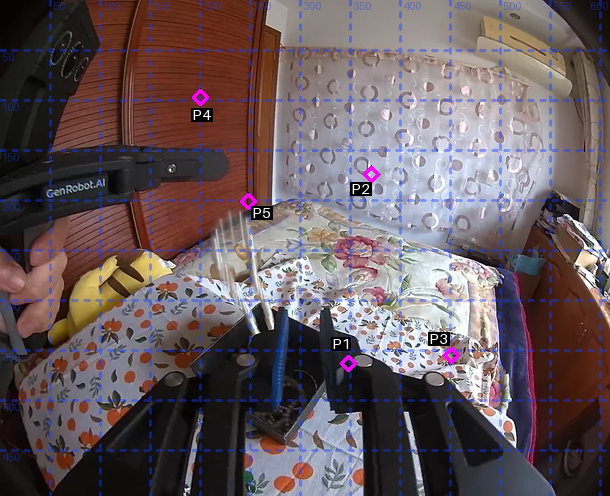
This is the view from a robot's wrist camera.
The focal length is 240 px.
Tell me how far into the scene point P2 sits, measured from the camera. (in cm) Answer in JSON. {"estimate_cm": 183.8}
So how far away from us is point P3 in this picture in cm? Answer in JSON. {"estimate_cm": 56.2}
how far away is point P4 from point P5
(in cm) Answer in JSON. {"estimate_cm": 67.9}
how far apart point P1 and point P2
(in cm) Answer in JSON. {"estimate_cm": 198.3}
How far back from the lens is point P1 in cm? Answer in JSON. {"estimate_cm": 8.2}
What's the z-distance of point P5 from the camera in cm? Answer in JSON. {"estimate_cm": 133.6}
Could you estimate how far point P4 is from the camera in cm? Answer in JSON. {"estimate_cm": 77.5}
